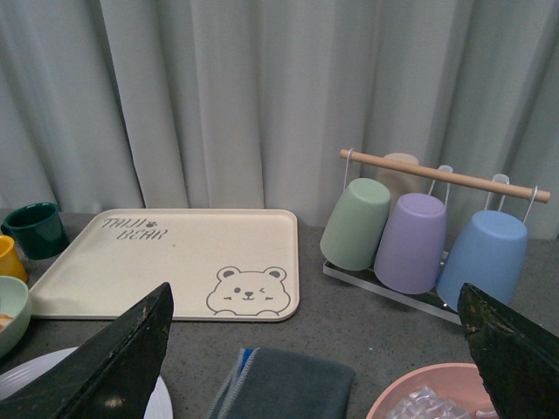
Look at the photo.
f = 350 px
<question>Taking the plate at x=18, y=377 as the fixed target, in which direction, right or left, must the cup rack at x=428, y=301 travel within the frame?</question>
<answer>Left</answer>
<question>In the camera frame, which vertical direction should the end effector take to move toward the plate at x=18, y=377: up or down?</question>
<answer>Down</answer>
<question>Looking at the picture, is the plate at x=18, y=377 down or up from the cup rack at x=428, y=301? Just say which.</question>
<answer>Down</answer>
